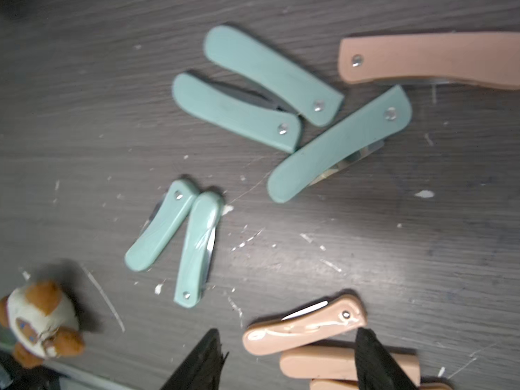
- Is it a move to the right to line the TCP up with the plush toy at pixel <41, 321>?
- no
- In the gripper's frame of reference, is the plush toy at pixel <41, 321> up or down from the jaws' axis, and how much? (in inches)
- down: 3.9 inches
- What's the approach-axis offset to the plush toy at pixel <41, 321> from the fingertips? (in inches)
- 3.4 inches
